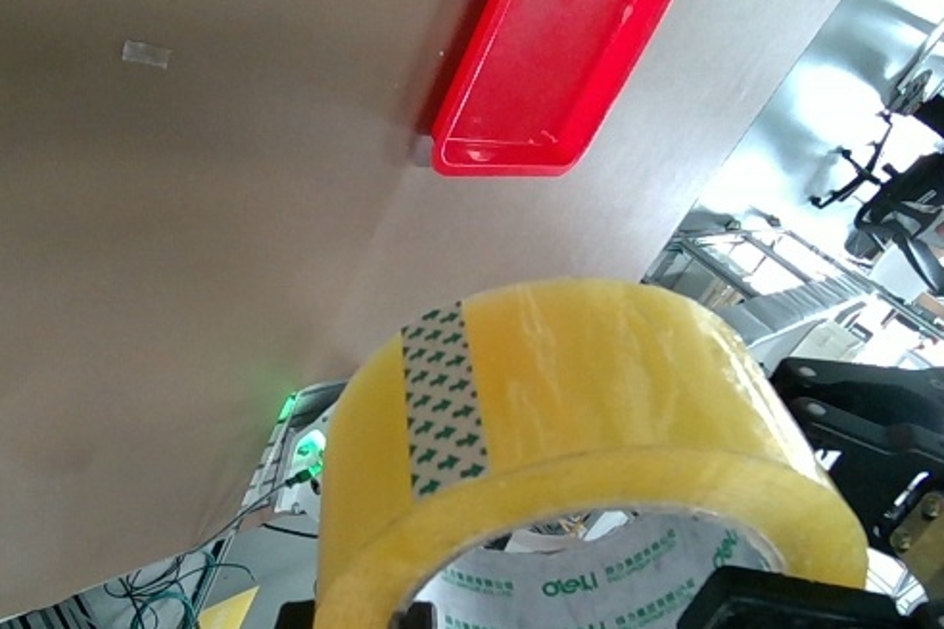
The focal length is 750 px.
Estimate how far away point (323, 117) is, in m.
0.610
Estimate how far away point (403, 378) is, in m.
0.143
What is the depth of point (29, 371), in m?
0.588
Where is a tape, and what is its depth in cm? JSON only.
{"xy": [611, 403], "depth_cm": 12.0}
